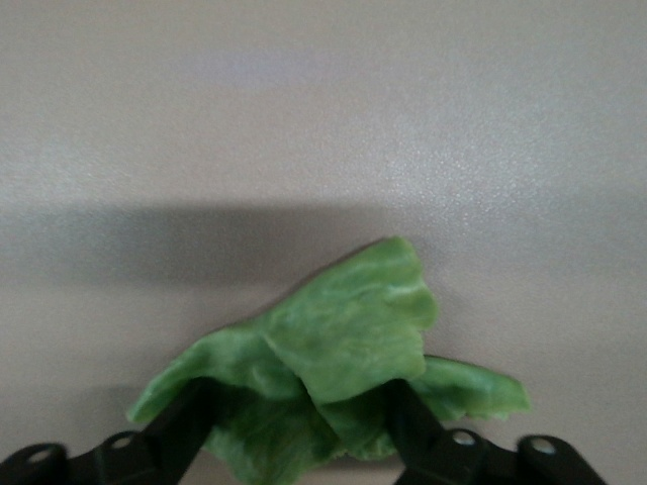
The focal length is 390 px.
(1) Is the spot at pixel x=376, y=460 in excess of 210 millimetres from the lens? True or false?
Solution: false
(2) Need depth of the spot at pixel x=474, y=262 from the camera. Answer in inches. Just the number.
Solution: 5.3
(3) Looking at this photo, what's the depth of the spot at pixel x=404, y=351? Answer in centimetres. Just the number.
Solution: 12.7
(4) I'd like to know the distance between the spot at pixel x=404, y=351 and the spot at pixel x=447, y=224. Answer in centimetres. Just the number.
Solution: 4.5
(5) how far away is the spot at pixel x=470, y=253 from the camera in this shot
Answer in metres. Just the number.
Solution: 0.135
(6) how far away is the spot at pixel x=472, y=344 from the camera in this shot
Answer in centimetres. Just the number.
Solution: 13.8
